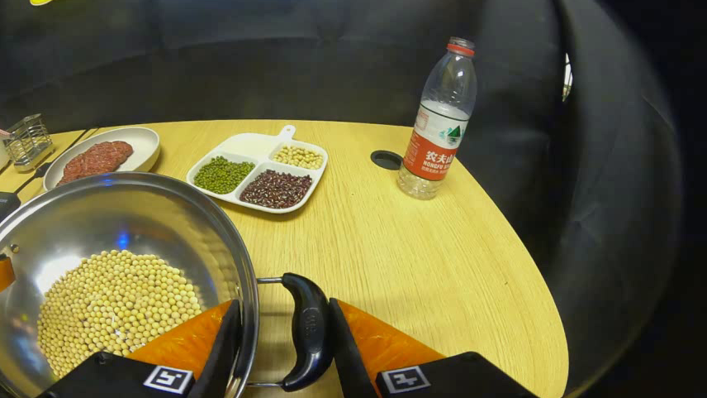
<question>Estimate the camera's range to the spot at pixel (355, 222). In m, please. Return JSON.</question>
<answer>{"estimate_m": 0.288}</answer>
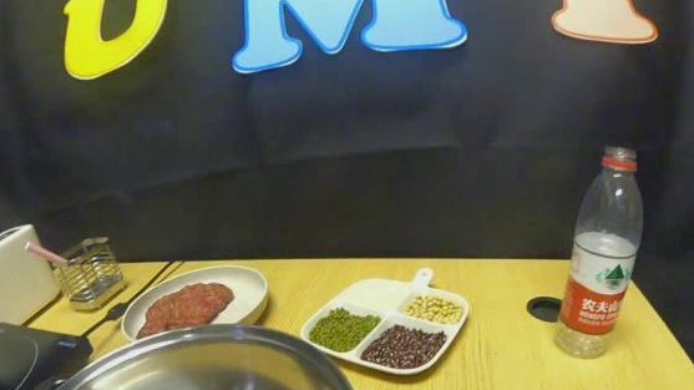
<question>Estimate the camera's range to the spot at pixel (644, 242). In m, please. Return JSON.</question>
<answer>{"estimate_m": 0.510}</answer>
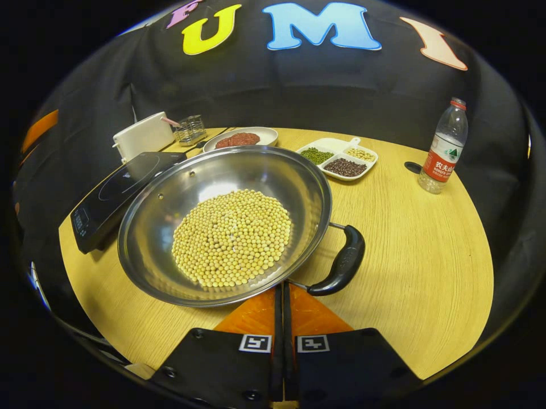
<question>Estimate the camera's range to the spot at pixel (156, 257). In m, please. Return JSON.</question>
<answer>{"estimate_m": 0.191}</answer>
